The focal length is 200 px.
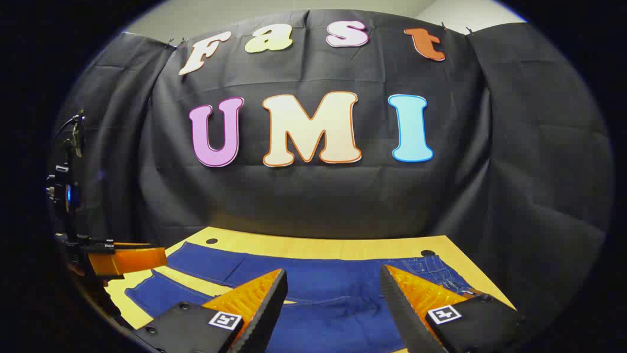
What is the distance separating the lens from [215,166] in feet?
2.359

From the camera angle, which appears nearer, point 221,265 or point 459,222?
point 221,265

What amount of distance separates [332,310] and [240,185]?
59.7cm

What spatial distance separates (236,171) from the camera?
28.34 inches

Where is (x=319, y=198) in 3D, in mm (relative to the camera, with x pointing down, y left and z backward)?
(91, -22, -703)

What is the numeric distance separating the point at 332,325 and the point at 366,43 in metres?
1.059

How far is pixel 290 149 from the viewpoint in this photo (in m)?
0.688

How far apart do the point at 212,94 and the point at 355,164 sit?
692 mm

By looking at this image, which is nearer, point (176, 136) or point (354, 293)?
point (354, 293)

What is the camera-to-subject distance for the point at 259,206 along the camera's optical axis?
2.406 ft

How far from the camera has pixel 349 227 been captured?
2.334 feet

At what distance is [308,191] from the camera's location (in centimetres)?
70.3

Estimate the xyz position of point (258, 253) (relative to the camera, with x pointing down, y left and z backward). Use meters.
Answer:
(0.306, 0.201, -0.612)

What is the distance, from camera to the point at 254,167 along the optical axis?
0.710 m

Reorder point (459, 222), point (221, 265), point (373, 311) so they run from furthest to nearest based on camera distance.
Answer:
point (459, 222)
point (221, 265)
point (373, 311)

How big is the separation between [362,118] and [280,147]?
12.51 inches

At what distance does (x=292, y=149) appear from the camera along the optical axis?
0.687 meters

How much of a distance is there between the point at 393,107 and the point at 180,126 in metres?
0.913

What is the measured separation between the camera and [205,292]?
1.227 feet

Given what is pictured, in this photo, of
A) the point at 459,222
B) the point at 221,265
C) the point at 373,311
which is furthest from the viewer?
the point at 459,222

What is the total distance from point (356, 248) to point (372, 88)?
0.676 metres

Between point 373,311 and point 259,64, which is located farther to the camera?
point 259,64

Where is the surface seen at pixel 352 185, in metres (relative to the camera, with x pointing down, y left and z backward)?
(0.035, -0.140, -0.683)
